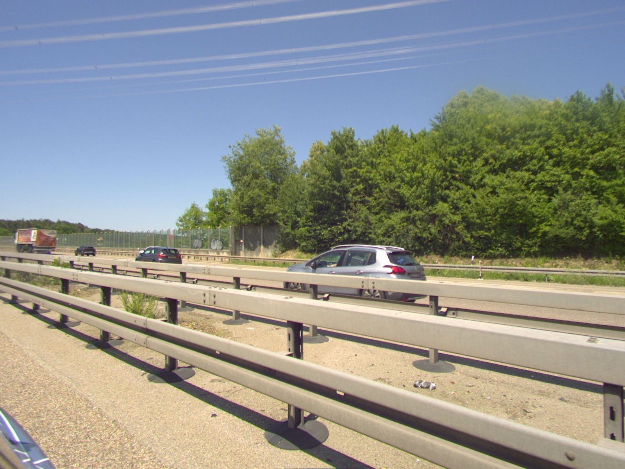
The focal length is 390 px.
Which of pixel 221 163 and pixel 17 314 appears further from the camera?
pixel 221 163

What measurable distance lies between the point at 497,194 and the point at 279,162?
21.4 metres

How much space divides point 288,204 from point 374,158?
32.6 ft

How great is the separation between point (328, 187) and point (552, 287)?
28978mm

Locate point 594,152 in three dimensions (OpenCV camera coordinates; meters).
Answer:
(18.46, -5.25, 25.24)

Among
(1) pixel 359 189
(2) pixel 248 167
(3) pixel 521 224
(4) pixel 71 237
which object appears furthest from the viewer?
(4) pixel 71 237

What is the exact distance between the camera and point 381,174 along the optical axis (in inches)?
1308

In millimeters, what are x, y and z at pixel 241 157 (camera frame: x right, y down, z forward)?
(-7560, -7960, 41371)

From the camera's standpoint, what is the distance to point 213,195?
48.0 meters

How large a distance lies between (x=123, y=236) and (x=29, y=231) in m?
17.3

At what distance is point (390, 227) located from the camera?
31.4 m

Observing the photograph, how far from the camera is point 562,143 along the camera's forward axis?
25725 mm

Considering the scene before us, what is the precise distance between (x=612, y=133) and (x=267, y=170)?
99.5 feet

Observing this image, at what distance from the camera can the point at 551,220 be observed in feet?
80.5

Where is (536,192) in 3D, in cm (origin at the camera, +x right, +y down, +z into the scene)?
(1489, -271, 2570)

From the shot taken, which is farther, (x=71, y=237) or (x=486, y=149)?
(x=71, y=237)

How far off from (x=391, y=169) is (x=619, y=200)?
1683 cm

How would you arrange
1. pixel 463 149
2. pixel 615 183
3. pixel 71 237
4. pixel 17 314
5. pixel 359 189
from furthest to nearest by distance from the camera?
pixel 71 237
pixel 359 189
pixel 463 149
pixel 615 183
pixel 17 314

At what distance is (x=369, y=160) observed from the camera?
113 feet

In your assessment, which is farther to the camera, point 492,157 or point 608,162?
point 492,157

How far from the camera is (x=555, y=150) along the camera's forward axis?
25838 mm

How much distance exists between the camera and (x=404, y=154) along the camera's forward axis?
30840mm

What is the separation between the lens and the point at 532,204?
24.8 meters
